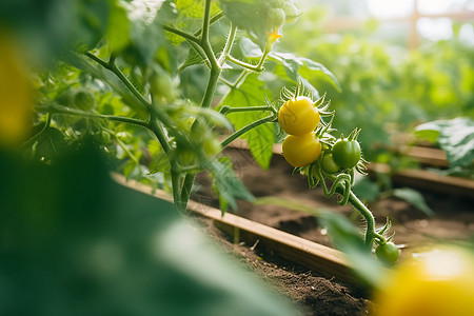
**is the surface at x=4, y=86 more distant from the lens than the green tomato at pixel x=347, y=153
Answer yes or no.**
no

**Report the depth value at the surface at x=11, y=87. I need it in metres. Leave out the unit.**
0.408

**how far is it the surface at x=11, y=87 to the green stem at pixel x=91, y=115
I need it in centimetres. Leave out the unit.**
12.7

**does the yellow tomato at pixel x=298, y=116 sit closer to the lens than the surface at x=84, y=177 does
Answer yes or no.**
no

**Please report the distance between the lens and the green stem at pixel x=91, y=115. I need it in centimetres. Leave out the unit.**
53.3

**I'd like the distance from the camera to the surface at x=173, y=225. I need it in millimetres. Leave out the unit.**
430

